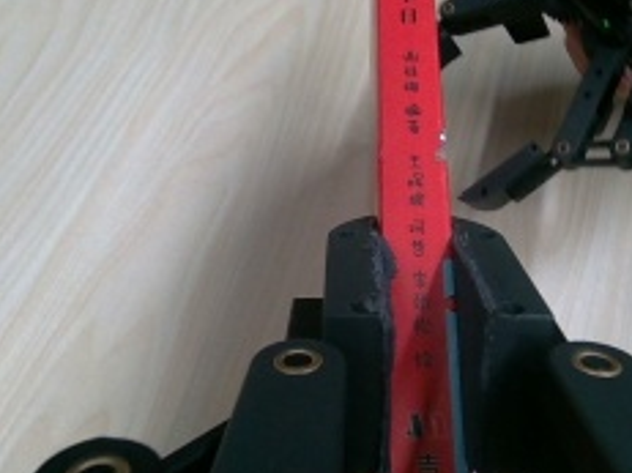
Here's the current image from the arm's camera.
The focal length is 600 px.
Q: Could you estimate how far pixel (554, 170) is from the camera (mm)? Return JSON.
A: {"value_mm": 241}
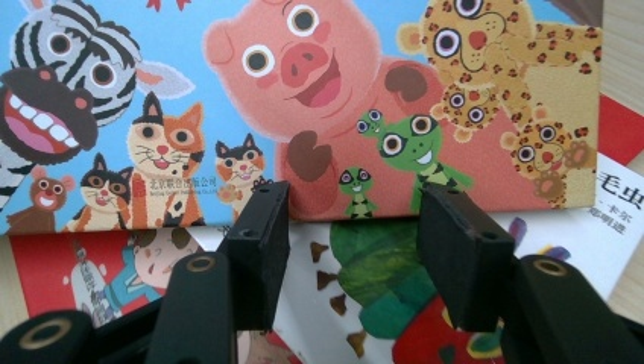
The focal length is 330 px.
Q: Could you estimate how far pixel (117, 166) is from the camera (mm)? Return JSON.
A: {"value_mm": 94}
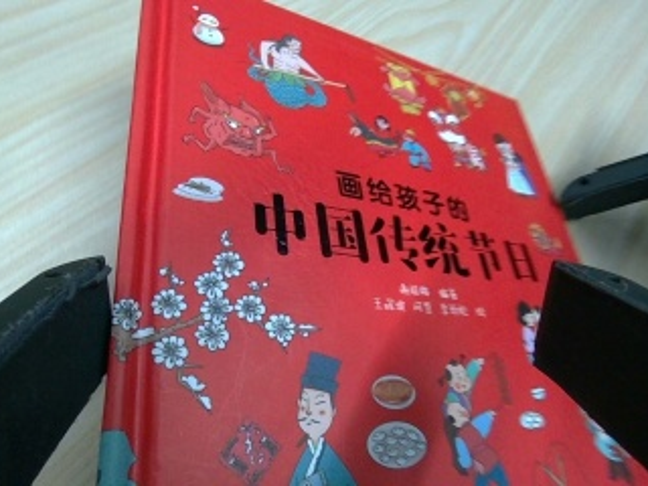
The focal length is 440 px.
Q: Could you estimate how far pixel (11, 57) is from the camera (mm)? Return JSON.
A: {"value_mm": 167}
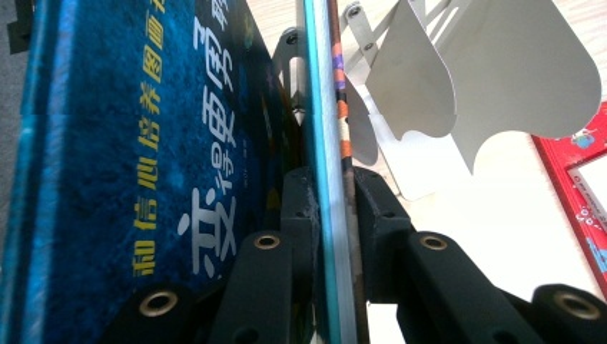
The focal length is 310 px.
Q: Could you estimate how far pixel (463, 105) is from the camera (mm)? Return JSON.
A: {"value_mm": 321}
